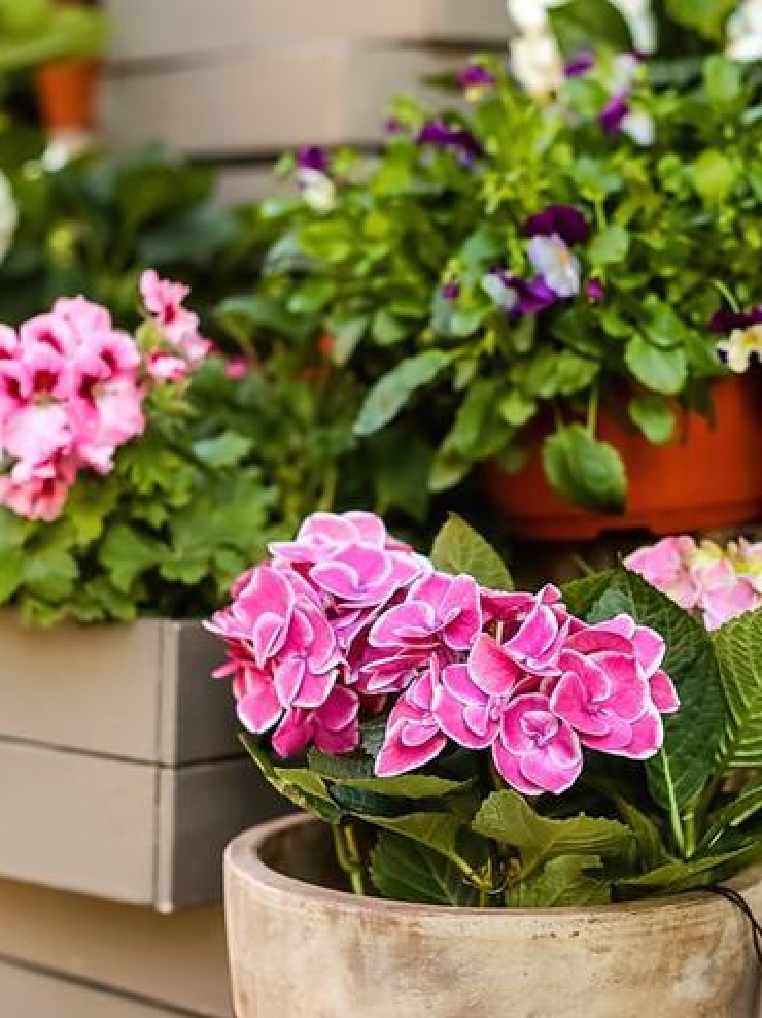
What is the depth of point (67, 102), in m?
3.13
